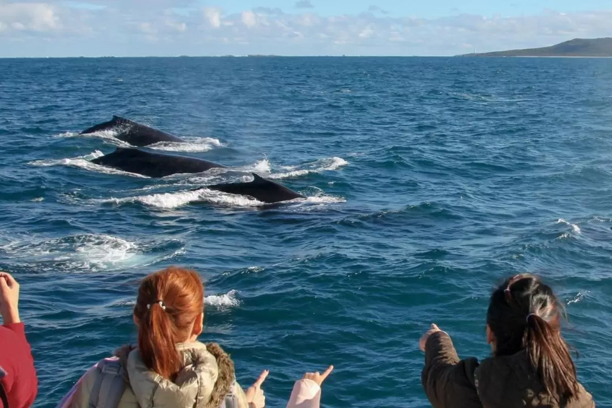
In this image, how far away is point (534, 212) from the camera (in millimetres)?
22234

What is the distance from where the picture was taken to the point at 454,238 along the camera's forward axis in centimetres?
1889

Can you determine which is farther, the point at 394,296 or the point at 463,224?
the point at 463,224

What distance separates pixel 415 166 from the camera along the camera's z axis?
31.9 meters

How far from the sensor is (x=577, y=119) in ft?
163

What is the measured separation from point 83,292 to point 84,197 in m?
10.3

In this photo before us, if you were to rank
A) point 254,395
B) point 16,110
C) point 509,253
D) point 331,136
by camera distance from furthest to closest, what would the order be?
point 16,110 > point 331,136 > point 509,253 > point 254,395

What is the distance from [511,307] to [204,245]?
47.6 ft

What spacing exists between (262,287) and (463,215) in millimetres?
9014

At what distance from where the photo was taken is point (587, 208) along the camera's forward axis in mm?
22797

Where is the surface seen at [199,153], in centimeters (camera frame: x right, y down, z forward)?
(-482, -226, 3359)

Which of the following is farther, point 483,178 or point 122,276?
point 483,178

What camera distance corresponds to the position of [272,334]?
1219 cm

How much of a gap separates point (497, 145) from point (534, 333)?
118 feet

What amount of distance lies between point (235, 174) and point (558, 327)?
24016 mm

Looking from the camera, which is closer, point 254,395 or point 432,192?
point 254,395

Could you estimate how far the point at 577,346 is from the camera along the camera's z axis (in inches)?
465

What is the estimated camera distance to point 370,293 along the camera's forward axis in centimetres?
1453

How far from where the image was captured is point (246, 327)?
12406mm

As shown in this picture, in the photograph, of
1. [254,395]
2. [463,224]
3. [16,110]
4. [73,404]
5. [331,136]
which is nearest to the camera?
[73,404]

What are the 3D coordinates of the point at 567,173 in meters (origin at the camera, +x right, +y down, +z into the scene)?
(10.09, -1.17, 28.72)

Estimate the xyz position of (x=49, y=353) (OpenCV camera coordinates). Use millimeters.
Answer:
(-3925, 2286, 11398)

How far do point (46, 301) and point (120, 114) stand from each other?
132 ft
